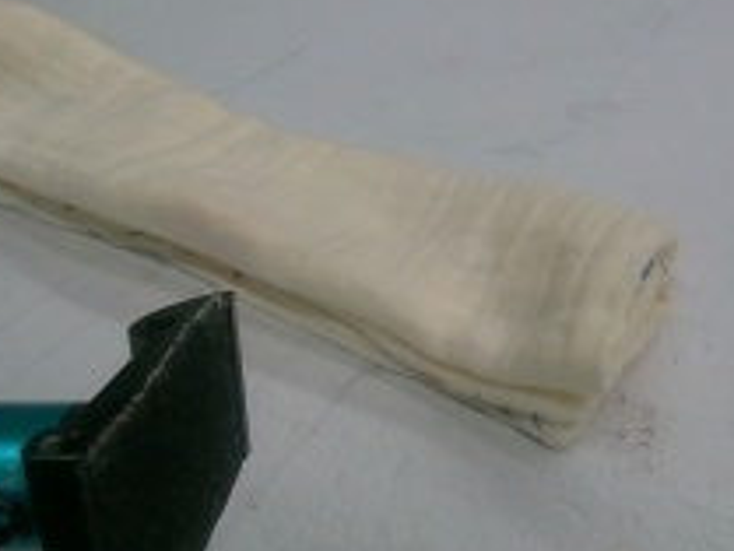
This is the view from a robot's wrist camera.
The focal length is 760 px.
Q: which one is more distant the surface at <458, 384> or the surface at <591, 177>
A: surface at <591, 177>
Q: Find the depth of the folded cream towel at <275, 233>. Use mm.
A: 208
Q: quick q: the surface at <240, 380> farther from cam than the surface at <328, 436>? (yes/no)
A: No.
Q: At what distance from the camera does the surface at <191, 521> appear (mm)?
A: 84
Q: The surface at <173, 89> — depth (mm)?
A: 284
